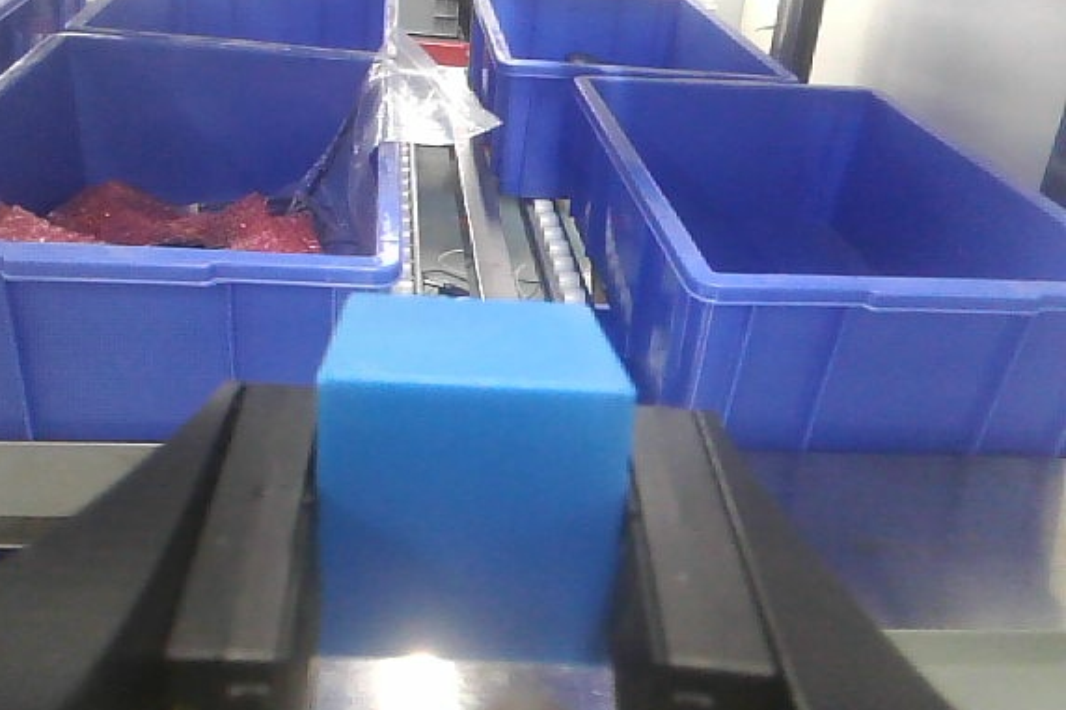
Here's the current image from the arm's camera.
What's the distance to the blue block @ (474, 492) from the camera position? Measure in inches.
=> 3.8 inches
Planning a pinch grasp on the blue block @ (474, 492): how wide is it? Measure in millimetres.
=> 33 millimetres
